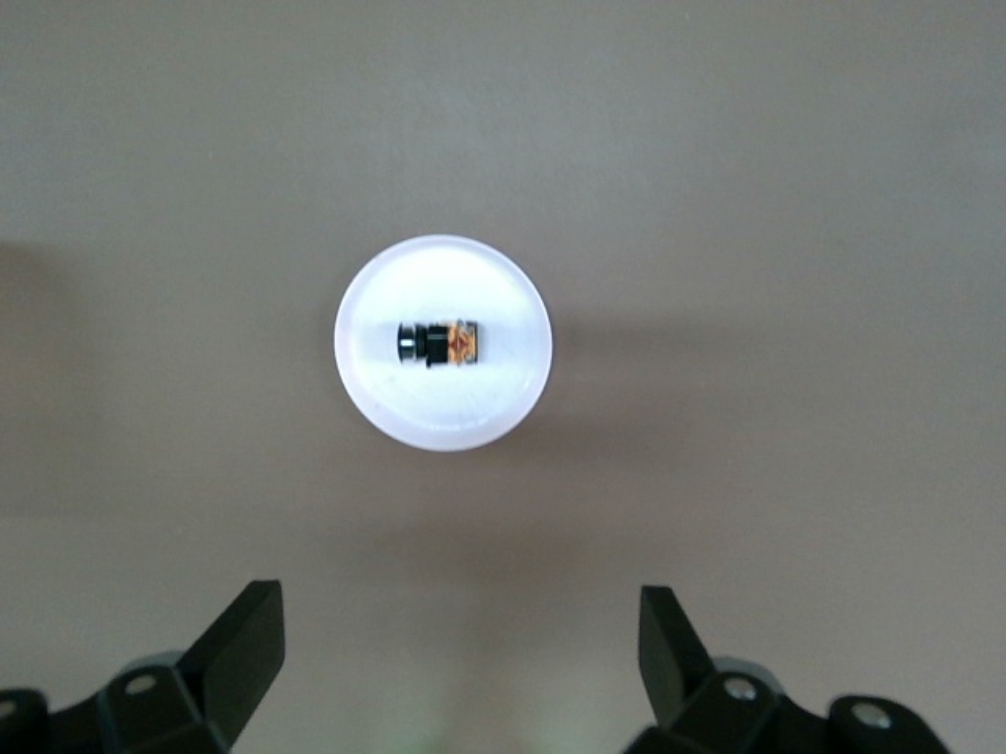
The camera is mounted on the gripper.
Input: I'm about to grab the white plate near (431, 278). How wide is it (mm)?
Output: about 184 millimeters
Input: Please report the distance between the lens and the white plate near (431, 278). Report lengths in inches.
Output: about 20.4 inches
